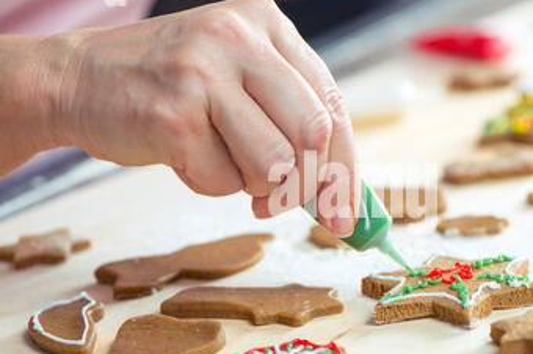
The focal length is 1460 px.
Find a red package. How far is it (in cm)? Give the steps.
Pixel: (463, 44)
Endpoints: (413, 39), (508, 49)
Apparent size = sqrt((508 - 413)^2 + (49 - 39)^2) = 96 px
Actual size ≈ 6.5 cm
Depth = focal length * actual size / apparent size = 1460 * 6.5 / 96 = 98.9 cm
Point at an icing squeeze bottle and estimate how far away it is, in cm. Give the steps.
Pixel: (369, 226)
Endpoints: (312, 199), (411, 268)
Apparent size = sqrt((411 - 312)^2 + (268 - 199)^2) = 121 px
Actual size ≈ 5.0 cm
Depth = focal length * actual size / apparent size = 1460 * 5.0 / 121 = 60.3 cm
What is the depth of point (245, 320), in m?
0.61
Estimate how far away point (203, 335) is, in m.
0.58
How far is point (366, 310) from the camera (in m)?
0.61
